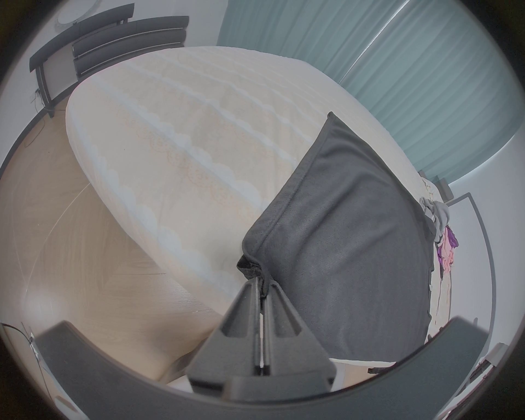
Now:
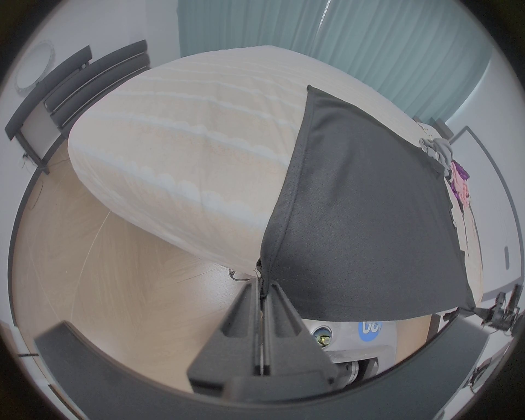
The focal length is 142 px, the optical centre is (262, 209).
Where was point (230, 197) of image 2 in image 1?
[189, 242]
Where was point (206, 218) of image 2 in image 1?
[159, 255]
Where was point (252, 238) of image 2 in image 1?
[204, 292]
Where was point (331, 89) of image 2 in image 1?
[350, 126]
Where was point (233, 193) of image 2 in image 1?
[194, 238]
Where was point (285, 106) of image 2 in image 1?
[294, 135]
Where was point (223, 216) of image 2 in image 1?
[177, 261]
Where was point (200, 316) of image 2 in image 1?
[153, 314]
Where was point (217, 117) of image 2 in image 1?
[210, 130]
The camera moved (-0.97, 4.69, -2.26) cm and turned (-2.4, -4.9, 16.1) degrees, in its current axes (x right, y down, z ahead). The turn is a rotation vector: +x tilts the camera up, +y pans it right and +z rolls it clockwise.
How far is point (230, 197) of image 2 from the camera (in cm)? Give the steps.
Match in image 1: (189, 242)
Lens distortion: small
Corrected for the turn = (189, 242) rotated by (2.4, 4.9, -16.1) degrees = (215, 251)
Shift in y = 251 − 197 = 54 px
Pixels from centre = 251 − 209 = 42 px
Depth = (focal length × move down − pixels from centre × move ahead) ÷ shift = (142 × 4.69 − 42 × (-2.26)) ÷ 54 = (665.98 − (-94.92)) ÷ 54 = 760.9 ÷ 54 = 14.1 cm
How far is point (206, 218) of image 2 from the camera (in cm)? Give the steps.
Match in image 1: (159, 255)
Lens distortion: too large to triangulate
Estimated depth ≈ 13.1 cm
